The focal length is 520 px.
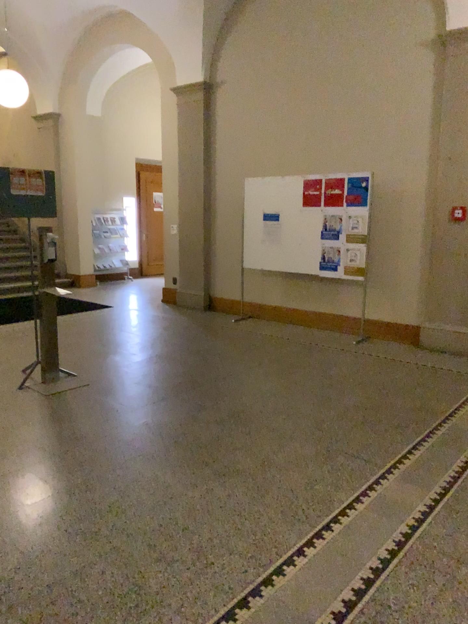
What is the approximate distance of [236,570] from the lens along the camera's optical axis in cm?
213

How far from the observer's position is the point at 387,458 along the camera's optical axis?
3.09 m

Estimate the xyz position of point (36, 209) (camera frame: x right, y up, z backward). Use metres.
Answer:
(-1.68, 0.82, -4.43)

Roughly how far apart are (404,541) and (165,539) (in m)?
1.08

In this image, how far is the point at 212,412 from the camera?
3.82 m

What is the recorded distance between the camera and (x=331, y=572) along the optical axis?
2119mm

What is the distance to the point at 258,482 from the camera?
2.82m

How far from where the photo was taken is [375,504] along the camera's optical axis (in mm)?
2629

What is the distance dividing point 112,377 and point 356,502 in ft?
8.30

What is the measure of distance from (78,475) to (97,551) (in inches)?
27.5

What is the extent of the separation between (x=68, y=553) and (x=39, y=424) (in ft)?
4.89

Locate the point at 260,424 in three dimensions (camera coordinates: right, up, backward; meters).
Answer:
(0.19, -0.83, -3.61)

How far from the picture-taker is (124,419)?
12.0 ft

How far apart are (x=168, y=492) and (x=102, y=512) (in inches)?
13.8

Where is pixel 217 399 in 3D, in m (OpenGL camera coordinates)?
(-0.13, -0.74, -4.07)

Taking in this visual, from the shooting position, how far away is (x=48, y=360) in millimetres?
4242

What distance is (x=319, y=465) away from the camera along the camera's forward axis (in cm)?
302
